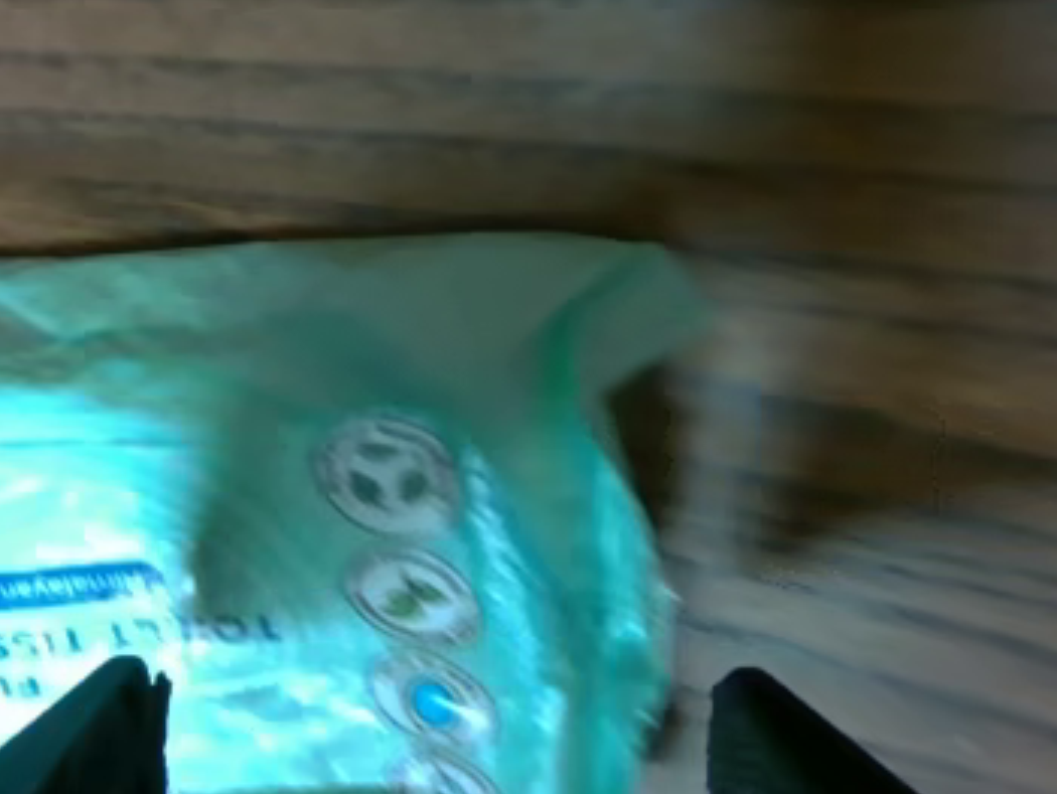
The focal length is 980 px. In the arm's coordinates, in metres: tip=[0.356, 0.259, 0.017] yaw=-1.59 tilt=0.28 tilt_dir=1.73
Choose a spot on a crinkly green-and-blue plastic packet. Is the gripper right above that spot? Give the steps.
Crinkly green-and-blue plastic packet: at (240, 463)
Going straight down, the gripper lands at: (475, 676)
Error right in the picture ≈ -0.023 m
Error up in the picture ≈ 0.021 m
Picture right, in the arm's axes = (cos(yaw), sin(yaw)) = (cos(-1.59), sin(-1.59)) = (-0.019, -1.000)
Picture up, in the arm's axes = (-sin(yaw), cos(yaw)) = (1.000, -0.019)
Move = error right · picture right + error up · picture up = -0.023 · (-0.019, -1.000) + 0.021 · (1.000, -0.019) = (0.021, 0.023) m
New position = tip + move = (0.356, 0.259) + (0.021, 0.023) = (0.377, 0.282) m
Length of the move = √(0.021² + 0.023²) = 0.031 m
Lined up (within 0.02 m)? 0.031 ≥ 0.02, so no
